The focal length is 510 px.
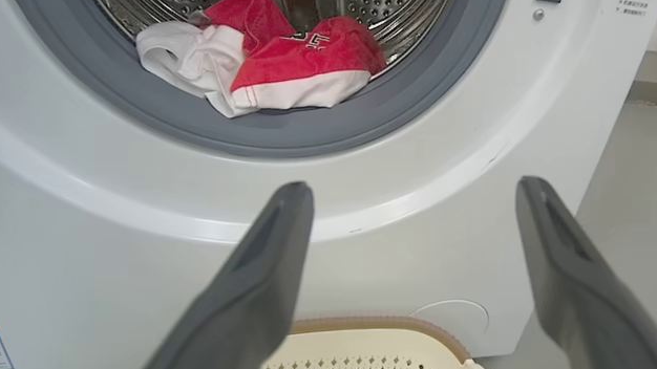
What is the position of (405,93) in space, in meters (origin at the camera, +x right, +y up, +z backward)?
(0.063, 0.074, -0.412)

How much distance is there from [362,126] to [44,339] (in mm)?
355

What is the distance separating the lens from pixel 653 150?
1.128m

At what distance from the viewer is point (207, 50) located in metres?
0.463

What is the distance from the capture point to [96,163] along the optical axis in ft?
1.429

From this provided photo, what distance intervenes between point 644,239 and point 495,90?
0.660m

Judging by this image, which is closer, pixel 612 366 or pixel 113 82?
pixel 612 366

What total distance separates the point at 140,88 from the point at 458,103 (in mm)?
251

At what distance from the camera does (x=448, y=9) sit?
0.395 metres

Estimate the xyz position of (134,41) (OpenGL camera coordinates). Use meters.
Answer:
(-0.157, 0.119, -0.447)

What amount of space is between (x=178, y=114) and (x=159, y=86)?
0.102 feet

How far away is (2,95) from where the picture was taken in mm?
397

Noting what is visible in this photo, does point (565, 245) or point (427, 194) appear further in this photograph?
point (427, 194)

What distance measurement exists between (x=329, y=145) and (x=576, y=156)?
0.743ft

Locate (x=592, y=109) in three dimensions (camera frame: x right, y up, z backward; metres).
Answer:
(0.230, 0.064, -0.409)

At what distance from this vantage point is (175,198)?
461mm

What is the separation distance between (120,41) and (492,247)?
382 millimetres

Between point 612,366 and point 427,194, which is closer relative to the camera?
point 612,366

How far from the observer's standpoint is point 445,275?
20.51 inches

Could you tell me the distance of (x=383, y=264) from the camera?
502 millimetres

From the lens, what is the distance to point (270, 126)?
1.475 ft
